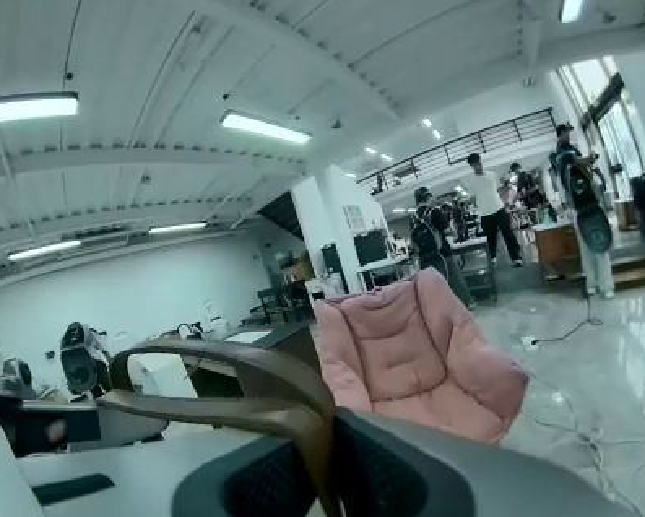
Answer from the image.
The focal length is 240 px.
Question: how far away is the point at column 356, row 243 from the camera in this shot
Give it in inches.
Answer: 165.0 in.

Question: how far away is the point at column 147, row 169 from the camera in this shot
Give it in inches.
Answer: 109.8 in.

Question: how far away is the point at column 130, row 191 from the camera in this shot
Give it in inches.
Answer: 121.1 in.

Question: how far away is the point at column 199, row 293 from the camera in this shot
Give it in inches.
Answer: 199.3 in.

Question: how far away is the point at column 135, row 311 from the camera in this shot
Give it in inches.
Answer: 164.8 in.

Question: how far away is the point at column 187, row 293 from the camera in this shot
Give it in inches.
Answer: 193.4 in.

